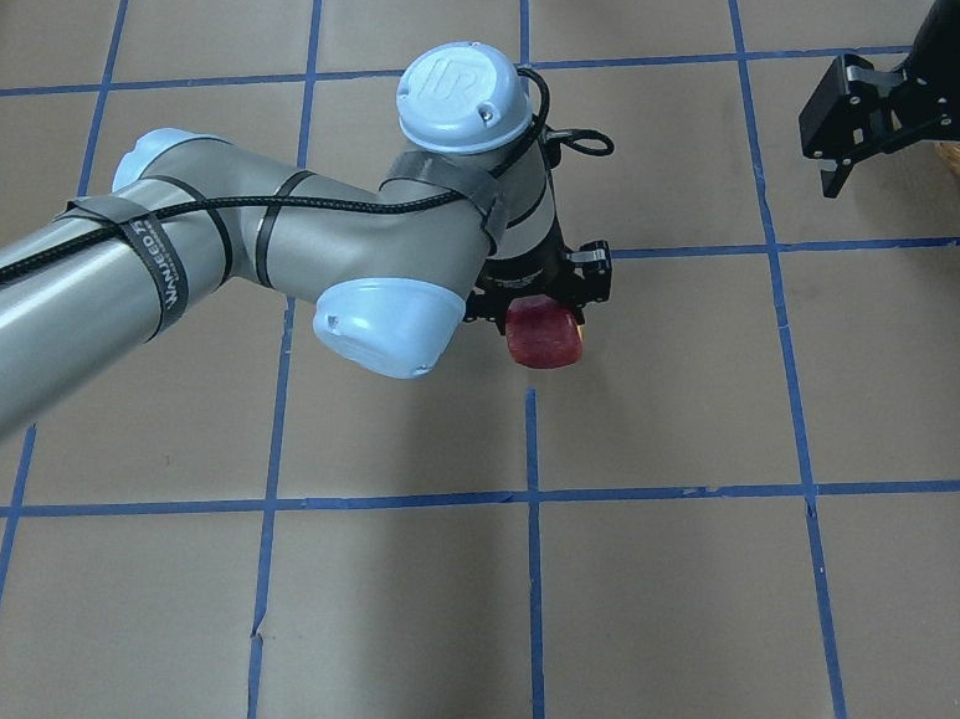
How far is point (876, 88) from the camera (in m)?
0.456
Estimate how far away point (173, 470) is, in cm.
81.0
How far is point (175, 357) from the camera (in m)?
0.860
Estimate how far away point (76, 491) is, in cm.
80.8
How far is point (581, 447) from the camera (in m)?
0.800
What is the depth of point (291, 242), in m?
0.491
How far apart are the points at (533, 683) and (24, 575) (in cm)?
46.4
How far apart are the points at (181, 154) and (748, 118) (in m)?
0.629
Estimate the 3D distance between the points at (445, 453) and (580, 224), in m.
0.272
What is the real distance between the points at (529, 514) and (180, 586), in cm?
31.6
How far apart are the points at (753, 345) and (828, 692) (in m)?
0.300
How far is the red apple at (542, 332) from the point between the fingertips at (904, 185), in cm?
32.3
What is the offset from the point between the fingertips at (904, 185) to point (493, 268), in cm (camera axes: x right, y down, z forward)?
-25.7, 5.1, 8.8
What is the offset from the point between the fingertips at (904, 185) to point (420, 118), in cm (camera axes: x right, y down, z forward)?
-29.6, -3.4, -4.4
